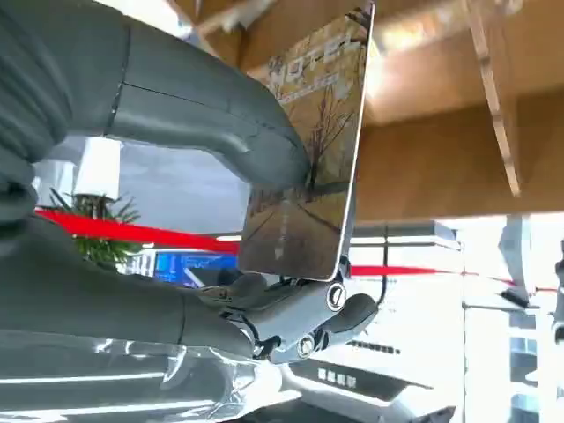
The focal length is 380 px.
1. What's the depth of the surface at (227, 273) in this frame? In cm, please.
I'd estimate 124.7 cm.
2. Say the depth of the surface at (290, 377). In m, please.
Roughly 6.074 m.
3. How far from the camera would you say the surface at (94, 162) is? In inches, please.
About 104.4 in from the camera.
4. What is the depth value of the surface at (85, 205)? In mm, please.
Maybe 2665 mm.
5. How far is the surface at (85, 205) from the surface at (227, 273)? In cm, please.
Just about 185.6 cm.
